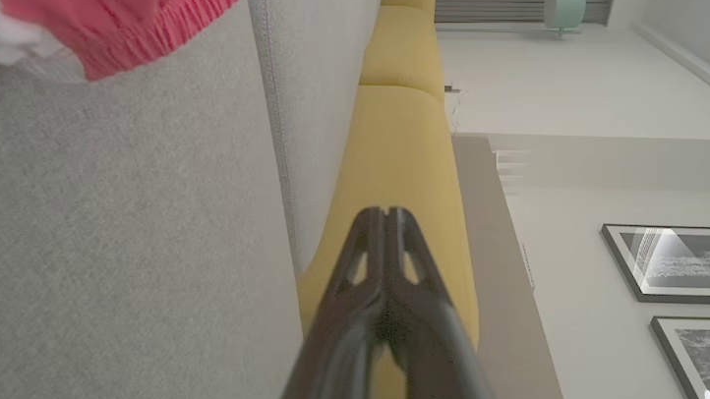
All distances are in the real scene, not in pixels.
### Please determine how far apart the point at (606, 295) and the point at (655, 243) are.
0.44 metres

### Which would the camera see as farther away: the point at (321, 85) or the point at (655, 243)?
the point at (655, 243)

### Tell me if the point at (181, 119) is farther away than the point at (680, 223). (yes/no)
no

